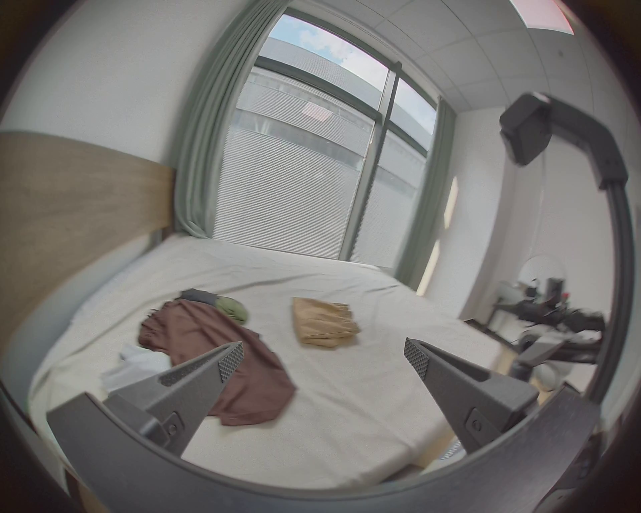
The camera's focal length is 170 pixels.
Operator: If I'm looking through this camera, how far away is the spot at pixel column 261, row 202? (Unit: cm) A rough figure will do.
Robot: 141cm
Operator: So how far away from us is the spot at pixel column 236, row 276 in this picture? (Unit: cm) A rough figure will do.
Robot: 81cm
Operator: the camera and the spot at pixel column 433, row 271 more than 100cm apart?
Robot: Yep
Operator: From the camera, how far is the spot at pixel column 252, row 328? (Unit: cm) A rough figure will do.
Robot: 52cm
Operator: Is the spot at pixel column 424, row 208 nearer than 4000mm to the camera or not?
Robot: Yep
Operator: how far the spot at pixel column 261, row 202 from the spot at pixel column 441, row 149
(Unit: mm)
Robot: 2335mm
